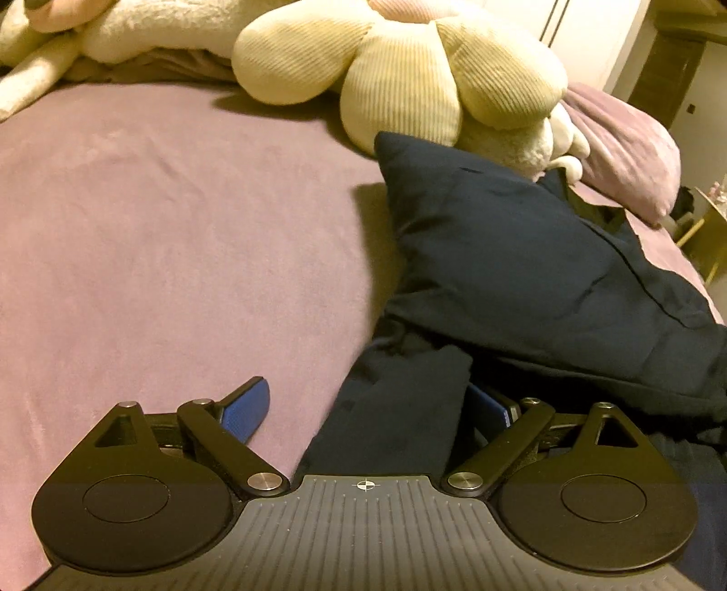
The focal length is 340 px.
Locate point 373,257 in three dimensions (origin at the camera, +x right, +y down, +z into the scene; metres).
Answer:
(0.007, -0.030, 0.237)

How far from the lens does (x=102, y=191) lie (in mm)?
210

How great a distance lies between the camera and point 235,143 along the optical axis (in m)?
0.31

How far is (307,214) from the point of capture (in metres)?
0.25

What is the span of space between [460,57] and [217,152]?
0.979 ft

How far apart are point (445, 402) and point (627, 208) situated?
0.76m

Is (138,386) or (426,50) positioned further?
(426,50)

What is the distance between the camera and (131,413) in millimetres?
77

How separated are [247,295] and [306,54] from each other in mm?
323

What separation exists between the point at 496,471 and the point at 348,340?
12.6 centimetres

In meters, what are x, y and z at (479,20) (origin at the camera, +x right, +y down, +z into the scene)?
(0.151, -0.365, 0.311)

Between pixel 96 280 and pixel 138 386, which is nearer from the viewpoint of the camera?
pixel 138 386

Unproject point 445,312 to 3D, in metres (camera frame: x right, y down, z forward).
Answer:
(0.034, 0.005, 0.138)

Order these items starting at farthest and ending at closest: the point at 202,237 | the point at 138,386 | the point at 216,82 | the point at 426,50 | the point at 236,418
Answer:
the point at 216,82 > the point at 426,50 > the point at 202,237 > the point at 138,386 > the point at 236,418

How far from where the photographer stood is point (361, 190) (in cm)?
30.0

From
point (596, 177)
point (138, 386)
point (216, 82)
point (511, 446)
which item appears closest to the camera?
point (511, 446)

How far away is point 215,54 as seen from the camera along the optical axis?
40.9 centimetres

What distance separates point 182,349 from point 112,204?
0.501 ft

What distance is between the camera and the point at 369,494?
59 mm

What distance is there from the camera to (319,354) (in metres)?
0.17

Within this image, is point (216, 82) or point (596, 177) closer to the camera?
point (216, 82)

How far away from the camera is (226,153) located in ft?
0.95

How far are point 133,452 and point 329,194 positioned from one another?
0.835 ft
